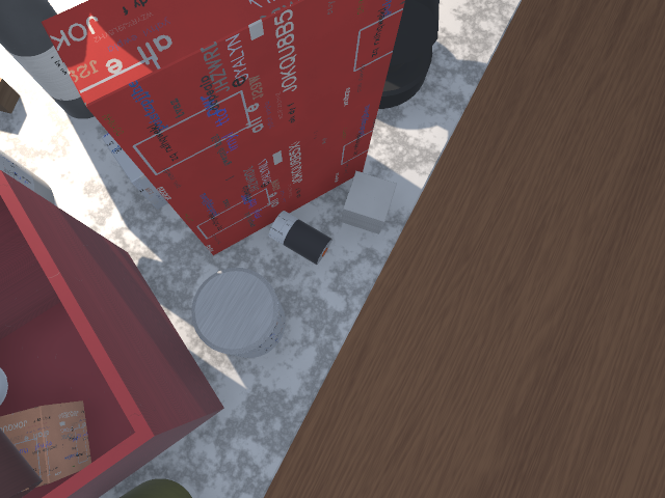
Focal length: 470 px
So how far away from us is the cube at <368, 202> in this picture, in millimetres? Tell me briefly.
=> It's about 493 mm away.
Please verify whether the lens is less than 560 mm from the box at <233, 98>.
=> Yep.
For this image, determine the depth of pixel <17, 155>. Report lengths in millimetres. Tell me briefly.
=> I'd estimate 539 mm.
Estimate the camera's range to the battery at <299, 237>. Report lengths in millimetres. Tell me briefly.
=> That's 494 mm.
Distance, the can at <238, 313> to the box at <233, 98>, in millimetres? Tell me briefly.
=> Estimated: 183 mm.
